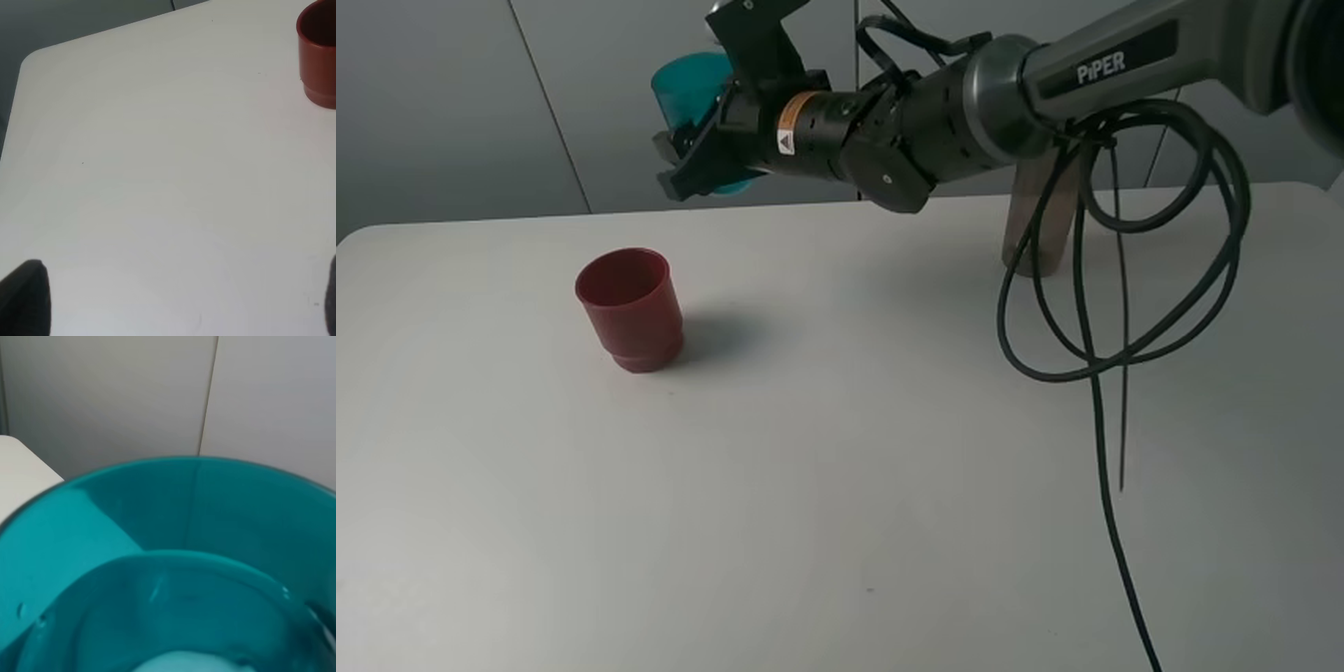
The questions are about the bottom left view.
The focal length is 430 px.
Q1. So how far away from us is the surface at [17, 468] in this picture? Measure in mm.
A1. 491 millimetres

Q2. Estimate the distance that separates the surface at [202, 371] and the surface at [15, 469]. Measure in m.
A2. 0.237 metres

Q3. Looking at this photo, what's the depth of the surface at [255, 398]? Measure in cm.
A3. 38.4 centimetres

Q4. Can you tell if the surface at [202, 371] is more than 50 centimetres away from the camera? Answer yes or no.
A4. No

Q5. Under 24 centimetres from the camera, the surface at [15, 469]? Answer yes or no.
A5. No

